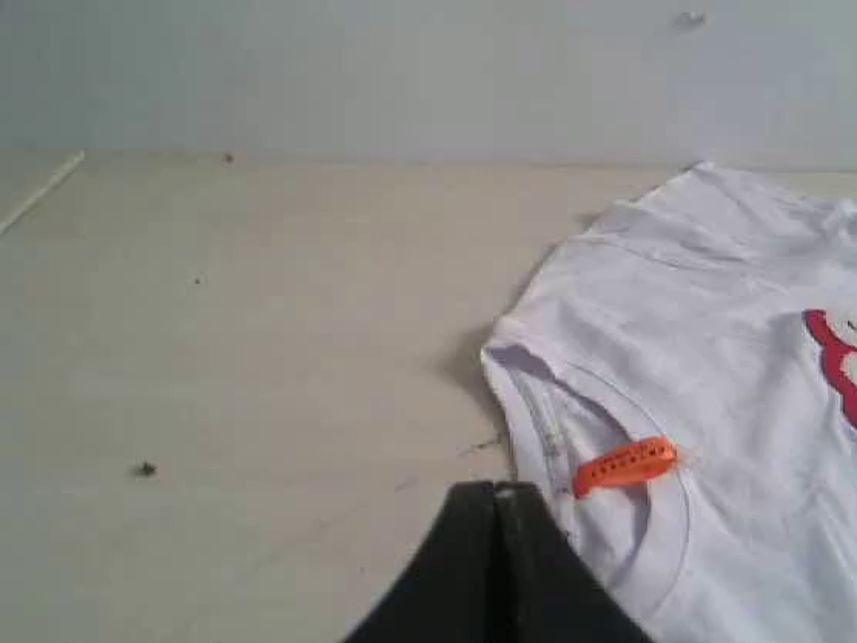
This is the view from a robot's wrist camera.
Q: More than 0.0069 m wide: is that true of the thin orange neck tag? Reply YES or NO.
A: YES
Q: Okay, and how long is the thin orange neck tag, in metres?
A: Around 0.049 m
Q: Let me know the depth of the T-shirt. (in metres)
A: Around 0.483 m
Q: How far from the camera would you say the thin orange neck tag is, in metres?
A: Around 0.355 m
